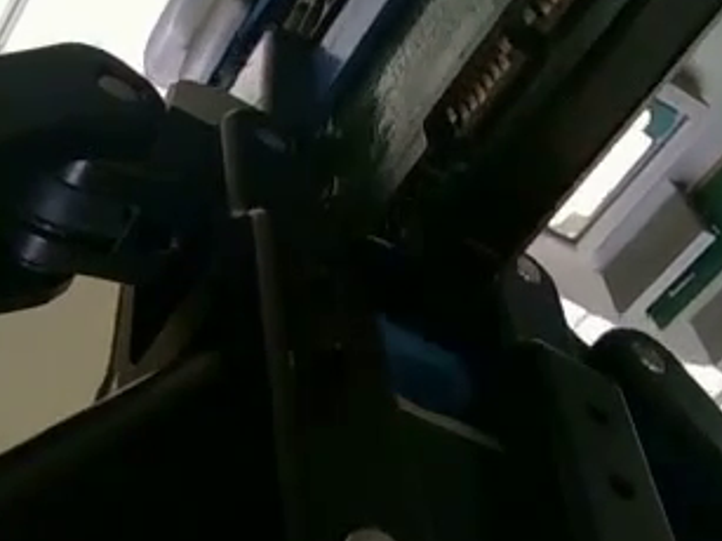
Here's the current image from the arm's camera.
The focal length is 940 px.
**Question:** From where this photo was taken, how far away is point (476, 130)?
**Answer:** 11.2 cm.

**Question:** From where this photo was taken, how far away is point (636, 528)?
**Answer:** 8.5 cm.

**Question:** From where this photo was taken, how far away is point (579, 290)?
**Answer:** 28.9 cm.

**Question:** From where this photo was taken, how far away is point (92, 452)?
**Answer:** 7.5 cm.

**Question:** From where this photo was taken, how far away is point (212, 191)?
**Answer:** 11.4 cm.

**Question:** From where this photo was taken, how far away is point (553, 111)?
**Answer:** 10.9 cm.

